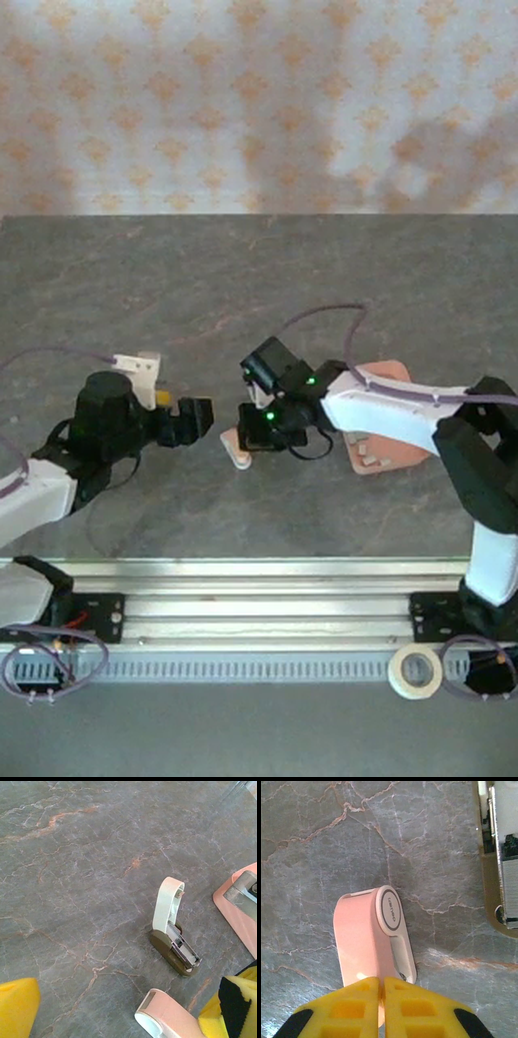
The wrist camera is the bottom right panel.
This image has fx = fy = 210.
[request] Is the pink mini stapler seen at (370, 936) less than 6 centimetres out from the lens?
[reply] Nope.
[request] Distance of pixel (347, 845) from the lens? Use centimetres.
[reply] Approximately 12.5 centimetres.
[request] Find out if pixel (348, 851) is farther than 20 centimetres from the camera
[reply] Nope.
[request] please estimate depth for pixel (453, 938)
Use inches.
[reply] Approximately 4.4 inches.
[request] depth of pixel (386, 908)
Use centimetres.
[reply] Approximately 10.0 centimetres.
